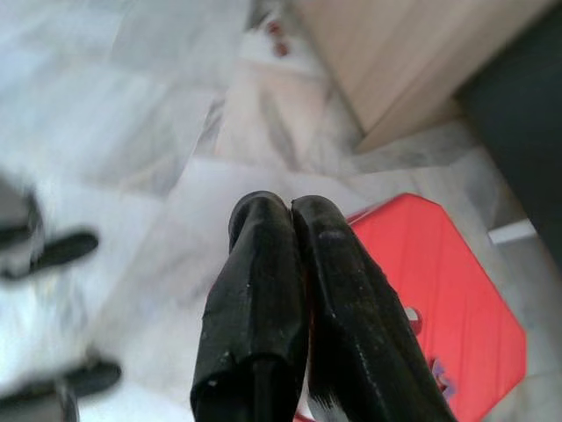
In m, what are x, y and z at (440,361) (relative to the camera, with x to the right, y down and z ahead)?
(0.197, 0.184, 0.427)

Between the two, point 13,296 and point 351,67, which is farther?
point 351,67

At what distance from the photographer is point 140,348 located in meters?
0.750

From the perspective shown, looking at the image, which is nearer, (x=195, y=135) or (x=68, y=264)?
(x=68, y=264)

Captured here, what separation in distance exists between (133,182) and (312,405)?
2.861ft

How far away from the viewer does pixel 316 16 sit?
3.006 ft

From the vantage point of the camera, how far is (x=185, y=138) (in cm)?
91.1

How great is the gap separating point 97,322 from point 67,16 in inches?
31.93

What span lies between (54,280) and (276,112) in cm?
67.7

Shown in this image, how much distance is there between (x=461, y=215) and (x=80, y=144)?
3.390 ft

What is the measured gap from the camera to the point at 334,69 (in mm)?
936

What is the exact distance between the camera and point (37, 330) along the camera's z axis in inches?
28.33

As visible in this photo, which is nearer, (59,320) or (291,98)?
(59,320)

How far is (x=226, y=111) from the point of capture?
0.952 m

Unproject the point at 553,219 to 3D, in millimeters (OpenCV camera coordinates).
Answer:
(619, 18, 784)

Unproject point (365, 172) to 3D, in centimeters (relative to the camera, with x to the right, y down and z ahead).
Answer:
(23.9, -10.6, 97.5)

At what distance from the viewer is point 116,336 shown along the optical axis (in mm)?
747

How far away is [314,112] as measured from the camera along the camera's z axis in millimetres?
1002

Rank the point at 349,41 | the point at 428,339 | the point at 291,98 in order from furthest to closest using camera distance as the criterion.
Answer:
the point at 291,98 > the point at 349,41 > the point at 428,339

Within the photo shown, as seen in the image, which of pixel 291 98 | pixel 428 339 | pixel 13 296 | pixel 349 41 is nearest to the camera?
pixel 428 339

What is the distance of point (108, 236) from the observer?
803 millimetres

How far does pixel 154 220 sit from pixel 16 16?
0.664 meters

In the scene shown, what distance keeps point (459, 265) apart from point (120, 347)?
2.222 ft
